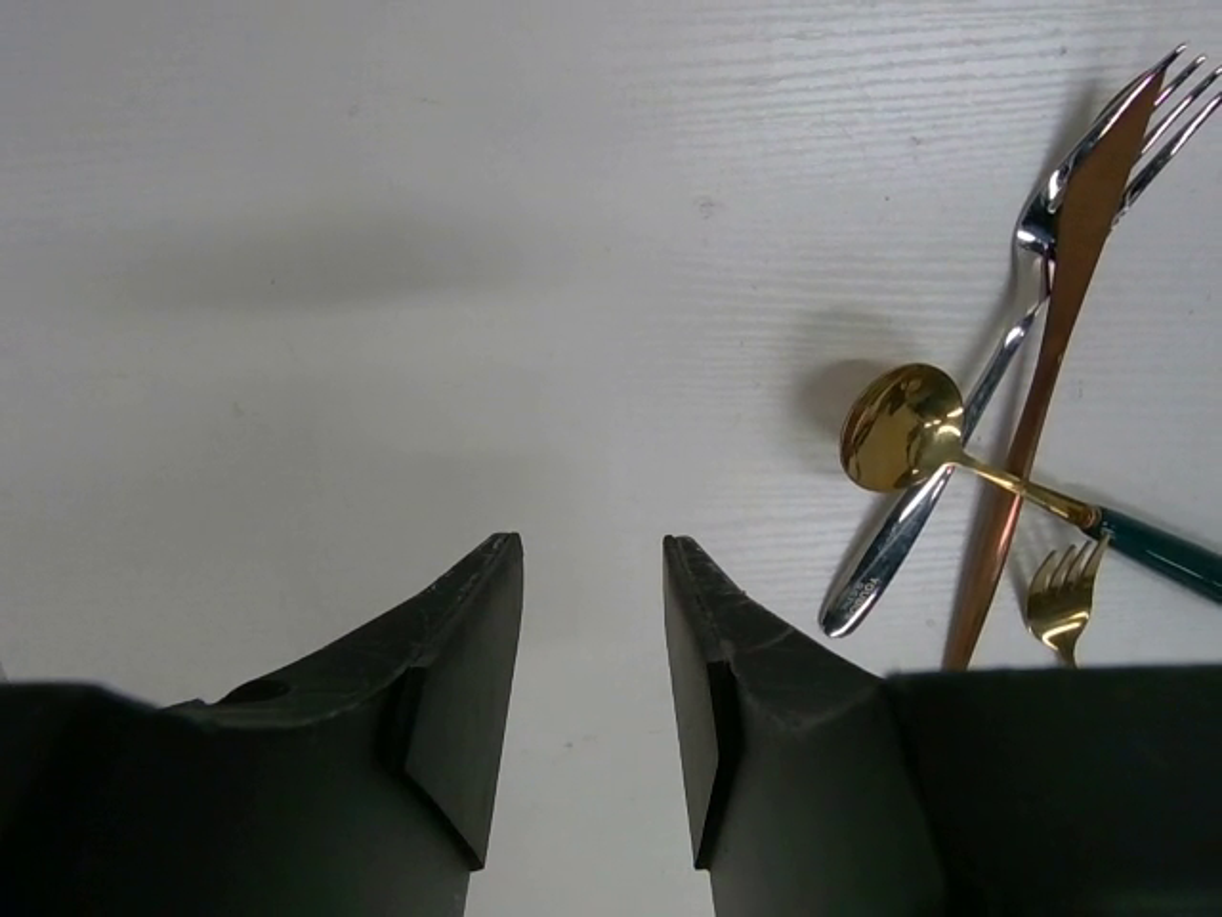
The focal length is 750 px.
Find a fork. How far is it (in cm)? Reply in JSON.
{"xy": [1058, 593], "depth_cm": 25.6}
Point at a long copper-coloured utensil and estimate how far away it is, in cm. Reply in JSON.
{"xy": [1096, 186], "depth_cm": 20.7}
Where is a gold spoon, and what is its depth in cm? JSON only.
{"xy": [902, 430], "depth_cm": 20.5}
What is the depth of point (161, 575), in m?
0.249
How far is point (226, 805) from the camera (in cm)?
4.7
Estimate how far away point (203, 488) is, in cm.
23.8
